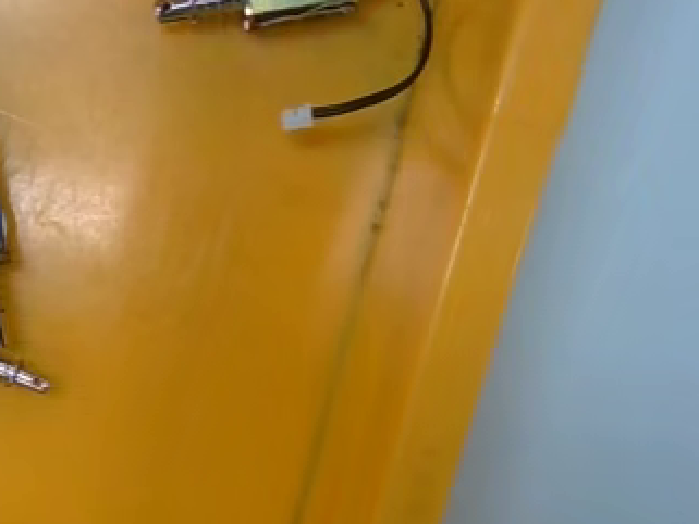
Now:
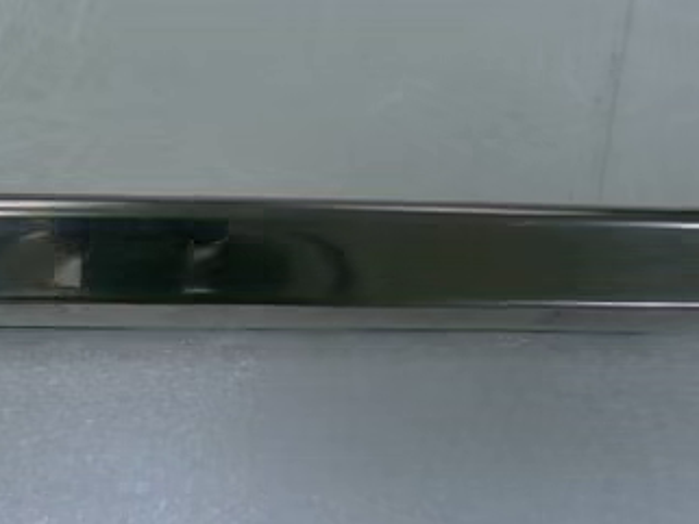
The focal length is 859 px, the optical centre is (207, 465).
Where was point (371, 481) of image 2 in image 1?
out of view
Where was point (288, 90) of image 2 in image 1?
out of view
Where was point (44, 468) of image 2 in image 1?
out of view
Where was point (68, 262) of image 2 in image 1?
out of view
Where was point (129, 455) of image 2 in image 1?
out of view
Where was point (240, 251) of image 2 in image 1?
out of view
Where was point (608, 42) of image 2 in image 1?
out of view
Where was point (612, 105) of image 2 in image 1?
out of view
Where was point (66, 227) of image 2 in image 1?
out of view
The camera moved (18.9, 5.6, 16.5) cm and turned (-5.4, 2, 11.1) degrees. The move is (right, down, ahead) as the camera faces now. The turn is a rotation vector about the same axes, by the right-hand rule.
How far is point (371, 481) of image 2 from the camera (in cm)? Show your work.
Match in image 1: out of view, so can't triangulate
Estimated depth: about 13.8 cm
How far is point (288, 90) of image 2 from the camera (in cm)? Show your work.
Match in image 1: out of view, so can't triangulate
Estimated depth: about 12.2 cm
